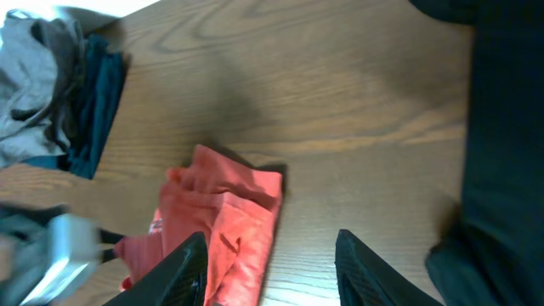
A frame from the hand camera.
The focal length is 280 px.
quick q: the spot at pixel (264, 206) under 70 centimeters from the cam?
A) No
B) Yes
B
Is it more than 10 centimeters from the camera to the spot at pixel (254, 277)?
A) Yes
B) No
A
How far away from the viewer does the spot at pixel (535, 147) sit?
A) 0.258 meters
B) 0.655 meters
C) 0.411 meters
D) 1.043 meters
A
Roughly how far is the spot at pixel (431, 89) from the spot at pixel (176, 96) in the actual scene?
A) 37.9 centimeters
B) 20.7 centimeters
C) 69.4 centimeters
A
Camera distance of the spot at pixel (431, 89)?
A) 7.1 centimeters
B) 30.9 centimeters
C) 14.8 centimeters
B
